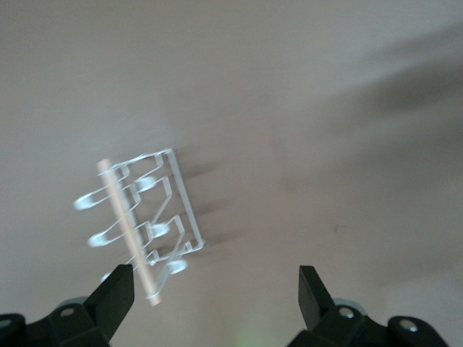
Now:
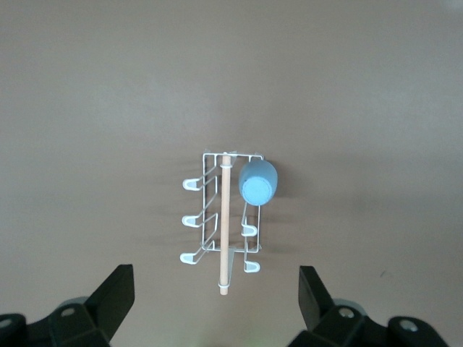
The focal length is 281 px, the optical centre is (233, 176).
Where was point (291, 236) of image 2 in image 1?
[231, 221]
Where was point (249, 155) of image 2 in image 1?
[158, 152]
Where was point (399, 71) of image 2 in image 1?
[276, 19]
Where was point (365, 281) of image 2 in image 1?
[322, 241]
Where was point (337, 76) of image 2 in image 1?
[216, 44]
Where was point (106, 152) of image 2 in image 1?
[17, 196]
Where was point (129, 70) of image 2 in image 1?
[8, 106]
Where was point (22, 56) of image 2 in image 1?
out of view
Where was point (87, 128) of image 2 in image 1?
out of view
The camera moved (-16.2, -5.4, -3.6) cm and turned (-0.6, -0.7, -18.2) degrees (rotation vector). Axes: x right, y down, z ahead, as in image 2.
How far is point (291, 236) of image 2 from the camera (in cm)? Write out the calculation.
Same point in image 1: (231, 221)
Lens distortion: small
With the camera's turn undone = (231, 221) rotated by (0.6, 0.7, 18.2) degrees = (221, 216)
Parallax in x = 221 - 291 = -70 px
Pixels from centre = 221 - 233 = -12 px
Depth = (focal length · move right - pixels from centre · move ahead) / parallax = (281 · (-16.2) - (-12) · (-3.6)) / (-70) = (-4552.2 - 43.2) / (-70) = -4595.4 / (-70) = 65.6 cm
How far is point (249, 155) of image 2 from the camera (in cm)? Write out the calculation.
Same point in image 1: (158, 152)
Lens distortion: small
With the camera's turn undone = (158, 152) rotated by (0.6, 0.7, 18.2) degrees = (173, 127)
Parallax in x = 173 - 249 = -76 px
Pixels from centre = 173 - 233 = -60 px
Depth = (focal length · move right - pixels from centre · move ahead) / parallax = (281 · (-16.2) - (-60) · (-3.6)) / (-76) = (-4552.2 - 216) / (-76) = -4768.2 / (-76) = 62.7 cm
